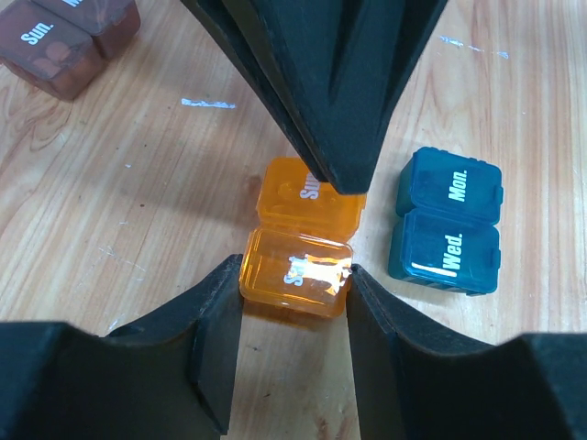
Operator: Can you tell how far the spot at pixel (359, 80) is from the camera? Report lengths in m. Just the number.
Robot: 0.096
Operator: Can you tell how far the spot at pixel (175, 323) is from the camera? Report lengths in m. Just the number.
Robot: 0.075
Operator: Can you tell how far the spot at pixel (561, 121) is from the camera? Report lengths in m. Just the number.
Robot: 0.196
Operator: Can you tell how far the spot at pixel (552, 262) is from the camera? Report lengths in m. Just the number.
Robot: 0.170
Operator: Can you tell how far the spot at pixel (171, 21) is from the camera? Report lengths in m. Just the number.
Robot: 0.186
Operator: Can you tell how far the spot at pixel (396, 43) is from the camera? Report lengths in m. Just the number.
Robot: 0.098
